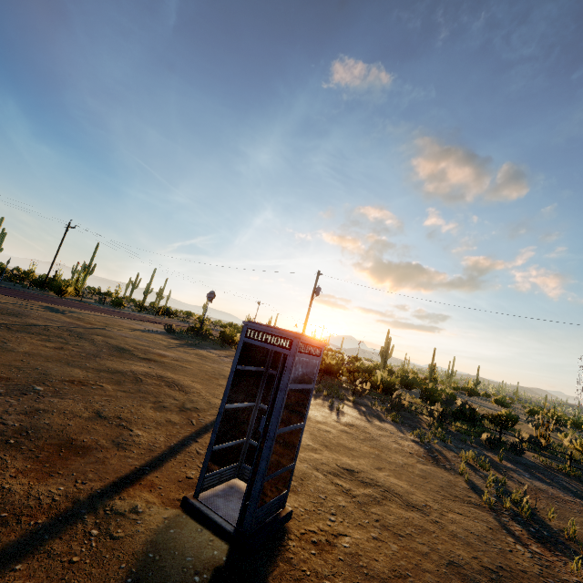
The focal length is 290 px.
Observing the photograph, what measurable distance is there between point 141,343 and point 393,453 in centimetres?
1327

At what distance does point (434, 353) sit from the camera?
72000mm

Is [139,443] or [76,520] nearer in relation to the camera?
[76,520]

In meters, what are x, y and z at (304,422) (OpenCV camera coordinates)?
(0.21, 2.06, 4.59)

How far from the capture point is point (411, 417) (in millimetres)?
16953

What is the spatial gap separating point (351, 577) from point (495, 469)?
10.2 metres

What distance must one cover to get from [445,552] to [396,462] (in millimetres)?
4016

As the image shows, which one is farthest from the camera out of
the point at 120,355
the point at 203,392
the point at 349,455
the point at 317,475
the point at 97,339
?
the point at 97,339

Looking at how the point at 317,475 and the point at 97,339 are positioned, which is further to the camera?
the point at 97,339

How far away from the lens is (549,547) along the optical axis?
5.89m

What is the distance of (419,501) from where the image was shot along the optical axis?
6281mm

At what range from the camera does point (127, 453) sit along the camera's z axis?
5055mm

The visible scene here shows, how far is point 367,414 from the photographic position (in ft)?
47.3

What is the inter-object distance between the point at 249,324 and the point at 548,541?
7.85m

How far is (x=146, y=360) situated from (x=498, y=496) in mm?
13004

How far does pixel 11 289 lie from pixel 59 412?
89.6 ft

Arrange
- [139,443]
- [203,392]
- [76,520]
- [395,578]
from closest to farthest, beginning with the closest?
[76,520], [395,578], [139,443], [203,392]

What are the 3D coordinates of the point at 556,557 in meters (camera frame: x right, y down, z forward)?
(4.99, 5.02, 5.49)

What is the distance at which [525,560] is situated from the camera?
5.09 metres

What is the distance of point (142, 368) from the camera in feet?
35.9

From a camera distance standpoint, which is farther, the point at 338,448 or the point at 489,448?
the point at 489,448

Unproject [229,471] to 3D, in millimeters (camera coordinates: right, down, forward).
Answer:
(-1006, 2900, 4699)

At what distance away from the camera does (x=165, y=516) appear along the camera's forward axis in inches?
149
